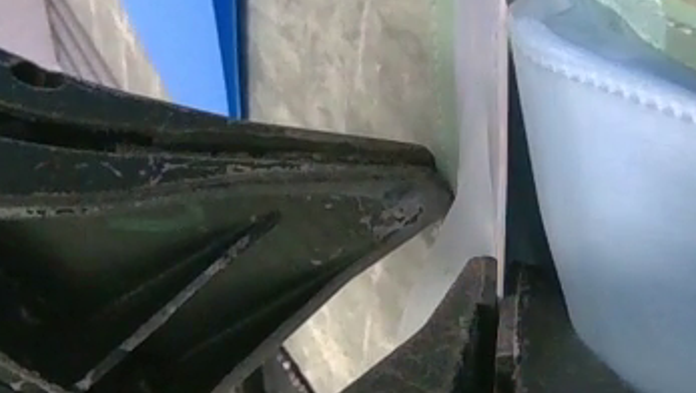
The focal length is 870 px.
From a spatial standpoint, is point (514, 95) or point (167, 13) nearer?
point (514, 95)

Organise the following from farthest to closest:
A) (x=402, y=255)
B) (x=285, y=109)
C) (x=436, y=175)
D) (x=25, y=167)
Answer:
(x=285, y=109), (x=402, y=255), (x=436, y=175), (x=25, y=167)

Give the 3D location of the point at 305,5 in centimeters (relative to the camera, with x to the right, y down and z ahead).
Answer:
(-1.0, -5.1, 23.9)

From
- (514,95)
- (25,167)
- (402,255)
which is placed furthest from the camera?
(402,255)

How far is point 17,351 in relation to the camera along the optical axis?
0.173 meters

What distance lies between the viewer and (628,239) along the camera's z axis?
0.127 m

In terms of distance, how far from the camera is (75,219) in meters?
0.171

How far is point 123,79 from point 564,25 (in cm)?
41.3

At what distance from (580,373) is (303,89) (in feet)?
0.590

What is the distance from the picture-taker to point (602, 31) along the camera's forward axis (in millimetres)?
125

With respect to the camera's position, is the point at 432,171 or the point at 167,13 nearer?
the point at 432,171

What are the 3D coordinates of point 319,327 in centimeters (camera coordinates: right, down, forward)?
(-0.8, 4.5, 31.2)

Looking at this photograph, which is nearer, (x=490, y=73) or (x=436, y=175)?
(x=490, y=73)

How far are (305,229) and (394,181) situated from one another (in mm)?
20

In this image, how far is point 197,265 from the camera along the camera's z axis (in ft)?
0.597

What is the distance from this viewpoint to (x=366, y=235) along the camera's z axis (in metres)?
0.188

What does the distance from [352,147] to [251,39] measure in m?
0.119

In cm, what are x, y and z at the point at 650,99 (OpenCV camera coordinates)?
(4.1, -1.3, 11.4)

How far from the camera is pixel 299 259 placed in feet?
0.618

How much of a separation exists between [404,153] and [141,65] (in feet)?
0.969

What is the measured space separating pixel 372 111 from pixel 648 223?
0.351 feet

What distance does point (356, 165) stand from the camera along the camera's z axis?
0.179 m

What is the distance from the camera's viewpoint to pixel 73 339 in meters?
0.183
